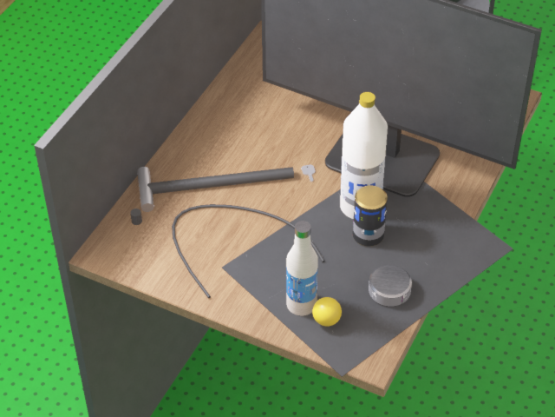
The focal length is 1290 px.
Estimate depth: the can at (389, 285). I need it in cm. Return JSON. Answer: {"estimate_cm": 256}
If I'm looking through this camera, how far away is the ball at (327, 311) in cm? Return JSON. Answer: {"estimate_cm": 250}
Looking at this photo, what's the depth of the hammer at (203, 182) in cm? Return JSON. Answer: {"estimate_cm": 278}
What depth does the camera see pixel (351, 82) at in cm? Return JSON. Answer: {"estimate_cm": 273}
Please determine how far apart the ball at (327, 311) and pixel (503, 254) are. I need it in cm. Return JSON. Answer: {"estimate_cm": 42}
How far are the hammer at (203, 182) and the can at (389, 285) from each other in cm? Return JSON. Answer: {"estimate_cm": 49}
